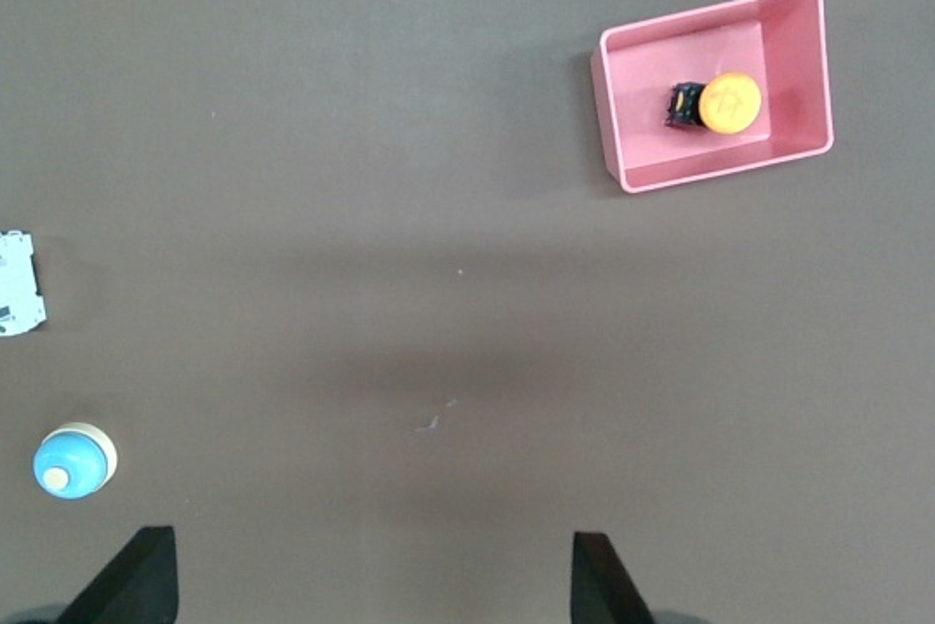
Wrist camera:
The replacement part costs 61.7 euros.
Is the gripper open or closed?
It is open.

Hey, is the yellow button near column 729, row 103 within 19 centimetres of your fingertips right now? Answer yes or no.
No

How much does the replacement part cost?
The replacement part costs 61.7 euros.

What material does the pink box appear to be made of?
The pink box appears to be made of plastic.

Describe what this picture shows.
Two dark gripper fingers reach over a plain grey-brown surface with a pink box holding a yellow-and-black item at the upper right, and a pale flat object and a round blue-and-white object at the left.

